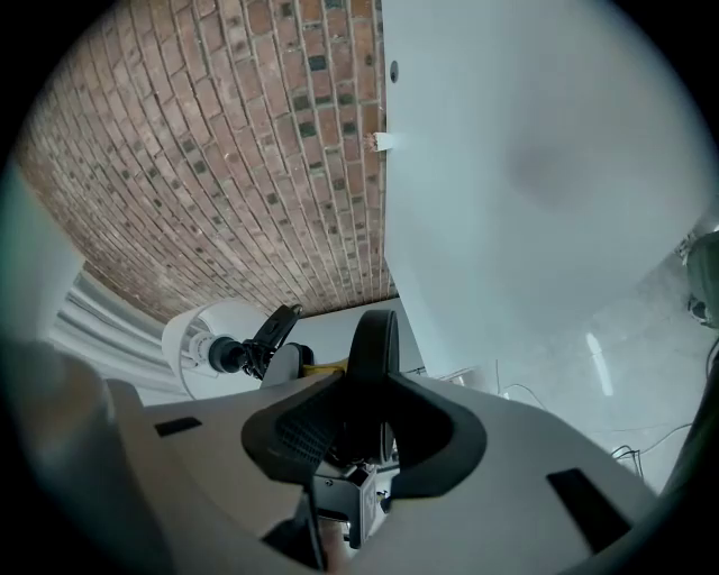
closer to camera: pixel 235,233 or pixel 497,380? pixel 497,380
closer to camera: pixel 284,170 or pixel 363,263? pixel 284,170
closer to camera: pixel 511,212 or pixel 353,249? pixel 511,212
